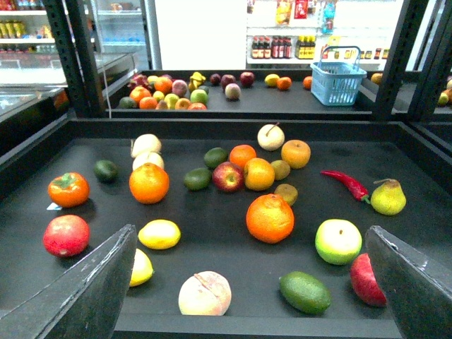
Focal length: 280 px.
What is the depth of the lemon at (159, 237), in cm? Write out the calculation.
True span ≈ 5.8 cm
Endpoints: (159, 219), (159, 248)
Span in the image = 248 - 219 = 29 px
Distance from the camera = focal length * true span / span in the image = 280 * 5.8 / 29 = 56.0 cm
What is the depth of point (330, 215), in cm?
66.6
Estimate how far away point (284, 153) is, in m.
0.83
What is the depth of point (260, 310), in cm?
45.8
